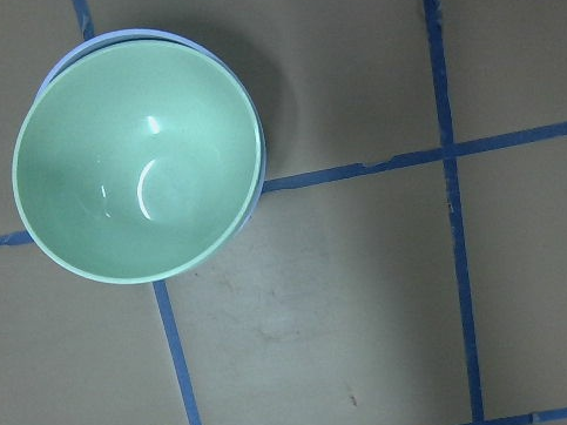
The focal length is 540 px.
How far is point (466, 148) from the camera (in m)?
0.408
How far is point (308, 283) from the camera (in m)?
0.437
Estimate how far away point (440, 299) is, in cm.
44.0
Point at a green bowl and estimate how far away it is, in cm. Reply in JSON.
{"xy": [139, 163], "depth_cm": 40.1}
